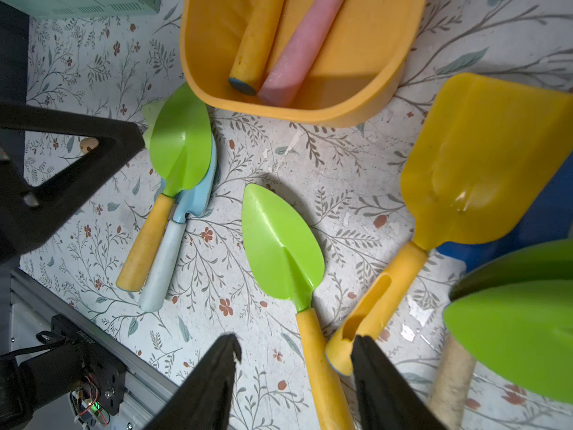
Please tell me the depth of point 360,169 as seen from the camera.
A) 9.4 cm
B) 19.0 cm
B)
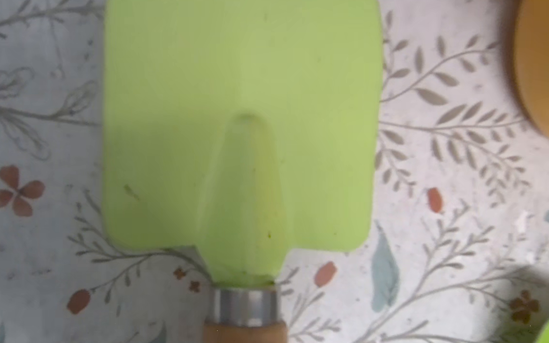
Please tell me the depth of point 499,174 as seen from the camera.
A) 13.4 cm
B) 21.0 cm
A)
